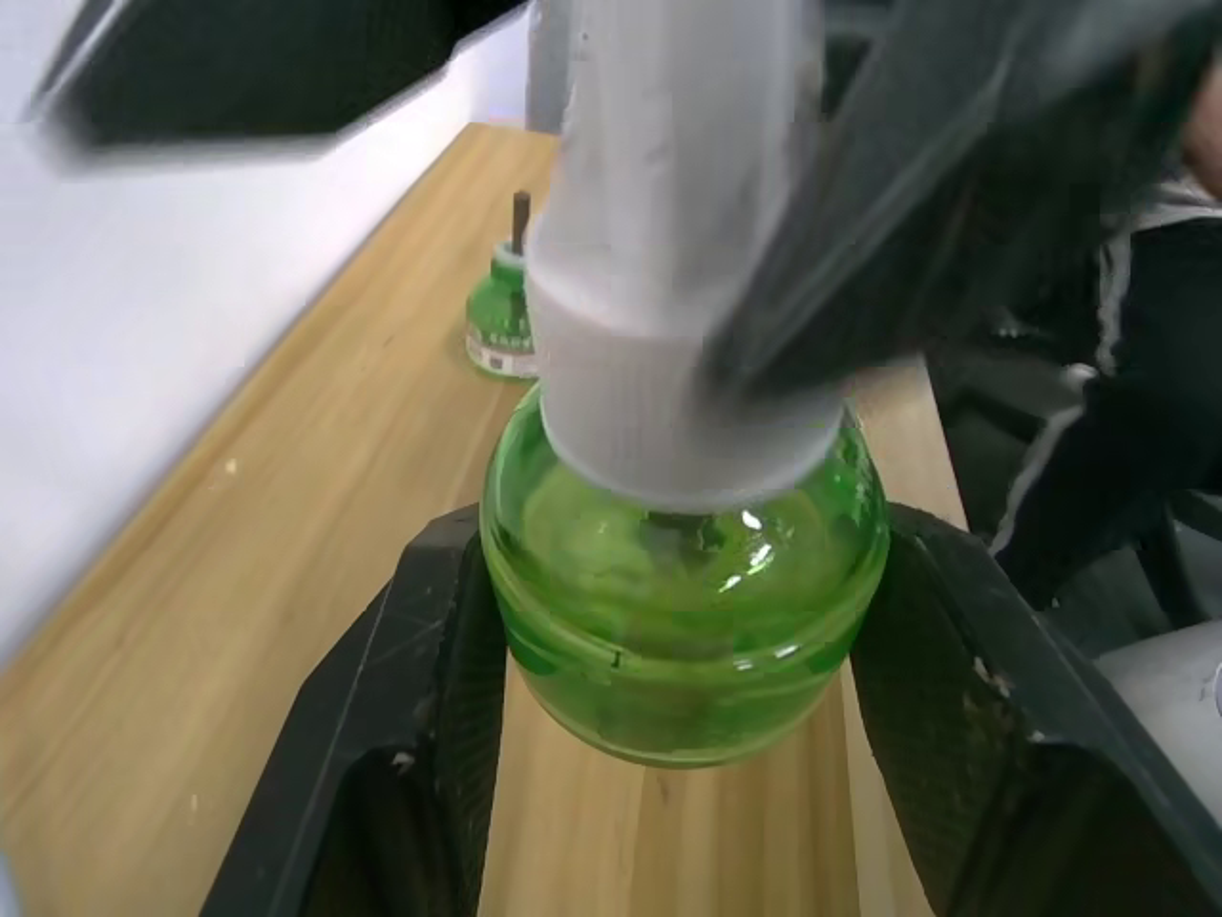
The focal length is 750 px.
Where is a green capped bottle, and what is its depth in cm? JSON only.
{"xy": [684, 574], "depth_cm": 6.6}
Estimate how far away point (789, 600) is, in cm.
6.9
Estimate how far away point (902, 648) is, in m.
0.072
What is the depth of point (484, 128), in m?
0.499
